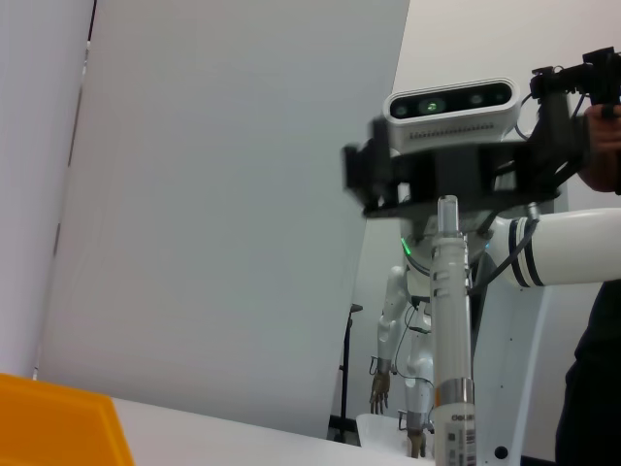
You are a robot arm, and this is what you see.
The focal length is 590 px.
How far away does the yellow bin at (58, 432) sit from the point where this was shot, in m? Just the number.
0.439
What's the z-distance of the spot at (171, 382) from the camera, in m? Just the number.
0.799
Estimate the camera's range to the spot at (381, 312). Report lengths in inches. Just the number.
106.1
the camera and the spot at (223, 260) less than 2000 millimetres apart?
yes
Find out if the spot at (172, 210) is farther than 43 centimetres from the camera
yes
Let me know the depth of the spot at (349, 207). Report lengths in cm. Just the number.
77.5
